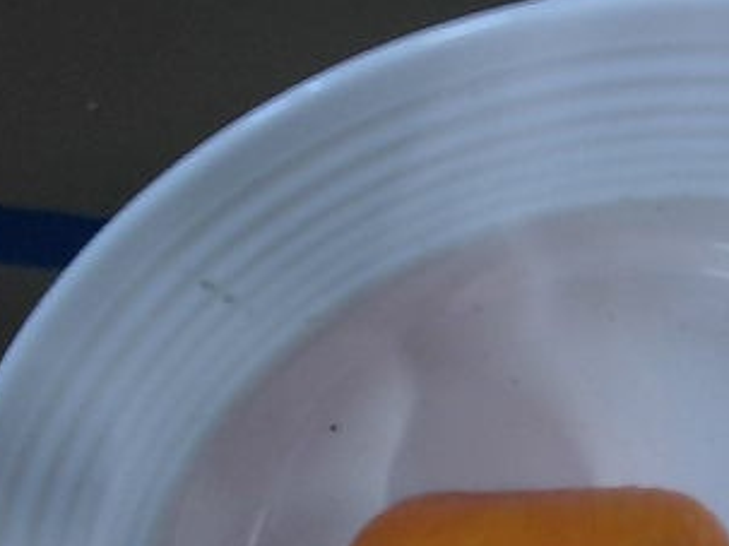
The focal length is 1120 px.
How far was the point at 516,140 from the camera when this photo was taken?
0.146m

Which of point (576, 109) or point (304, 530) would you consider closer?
point (576, 109)

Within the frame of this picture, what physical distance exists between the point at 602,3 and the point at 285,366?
0.068m

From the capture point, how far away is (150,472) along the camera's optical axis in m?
0.168

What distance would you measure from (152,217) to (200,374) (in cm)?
2.6

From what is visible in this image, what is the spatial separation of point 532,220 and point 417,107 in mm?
25

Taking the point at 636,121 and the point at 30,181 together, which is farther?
the point at 30,181

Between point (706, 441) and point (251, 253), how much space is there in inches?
3.56

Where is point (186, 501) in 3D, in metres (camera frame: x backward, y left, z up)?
(-0.173, 0.027, -0.035)

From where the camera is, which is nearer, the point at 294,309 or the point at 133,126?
the point at 294,309

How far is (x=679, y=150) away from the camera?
0.148 m

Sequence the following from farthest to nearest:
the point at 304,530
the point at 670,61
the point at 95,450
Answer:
1. the point at 304,530
2. the point at 95,450
3. the point at 670,61

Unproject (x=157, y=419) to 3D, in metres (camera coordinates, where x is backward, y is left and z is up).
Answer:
(-0.163, 0.030, -0.021)

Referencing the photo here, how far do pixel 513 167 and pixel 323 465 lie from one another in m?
0.063

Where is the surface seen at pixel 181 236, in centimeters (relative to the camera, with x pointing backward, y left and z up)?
(-14.9, 2.4, 0.5)

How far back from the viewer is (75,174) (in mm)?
183

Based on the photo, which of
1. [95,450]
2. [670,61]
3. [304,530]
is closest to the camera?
[670,61]

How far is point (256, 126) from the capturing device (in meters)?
0.142

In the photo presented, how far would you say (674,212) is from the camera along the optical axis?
155 millimetres

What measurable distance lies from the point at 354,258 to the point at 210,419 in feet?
0.110

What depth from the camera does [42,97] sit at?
0.178 meters

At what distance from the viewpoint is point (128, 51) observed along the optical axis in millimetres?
175

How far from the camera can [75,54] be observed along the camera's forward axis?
175 millimetres
